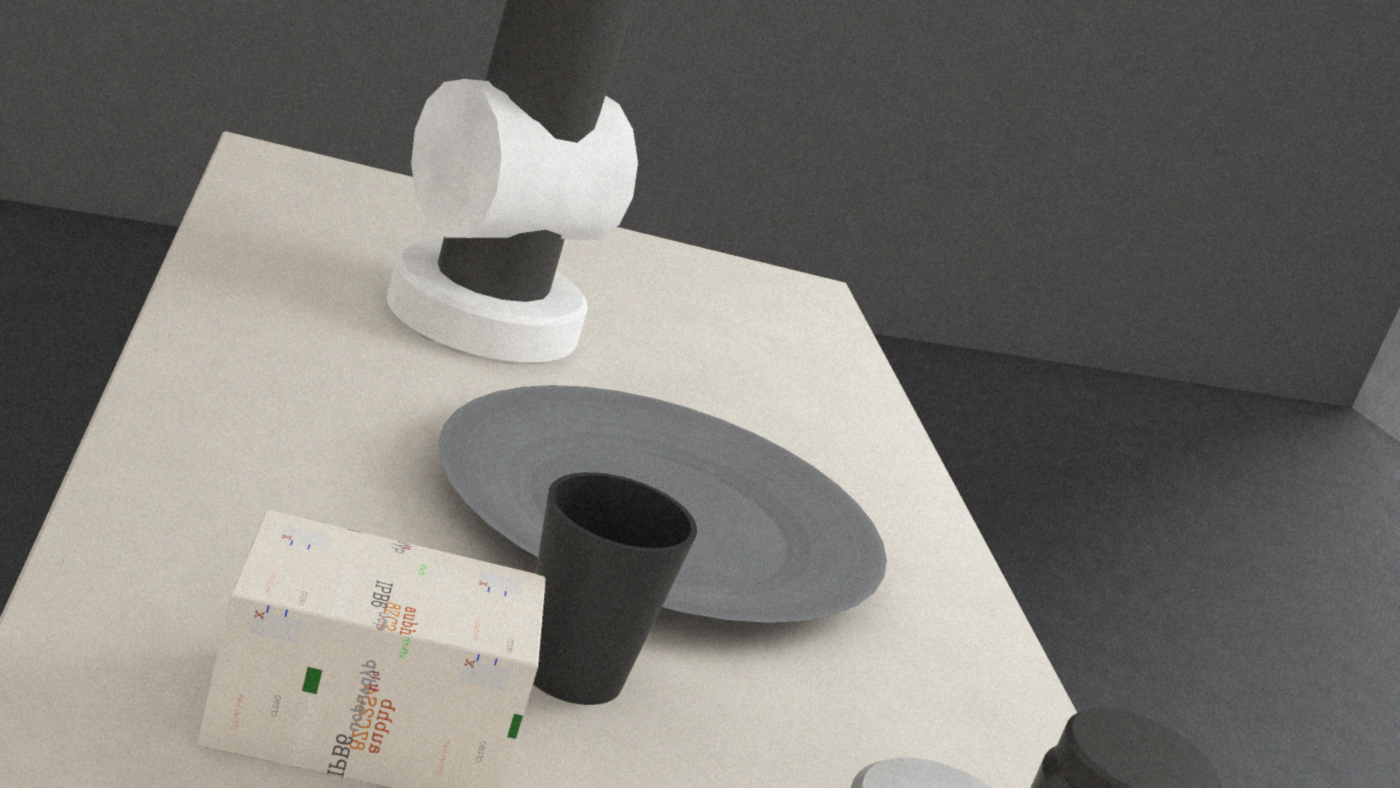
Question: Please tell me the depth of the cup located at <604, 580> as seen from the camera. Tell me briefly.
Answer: I'd estimate 78.5cm.

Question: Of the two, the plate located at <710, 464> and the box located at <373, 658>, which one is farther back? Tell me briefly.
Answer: The more distant is the plate.

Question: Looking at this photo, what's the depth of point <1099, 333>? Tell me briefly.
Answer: It's 422.0cm away.

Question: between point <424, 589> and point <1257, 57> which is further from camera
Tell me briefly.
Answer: That's point <1257, 57>.

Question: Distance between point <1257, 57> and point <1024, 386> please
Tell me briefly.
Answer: roughly 92.2cm

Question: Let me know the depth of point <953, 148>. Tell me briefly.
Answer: I'd estimate 385.1cm.

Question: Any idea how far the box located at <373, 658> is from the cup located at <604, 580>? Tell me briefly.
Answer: approx 12.5cm

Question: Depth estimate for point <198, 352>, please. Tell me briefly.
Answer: 104.2cm.

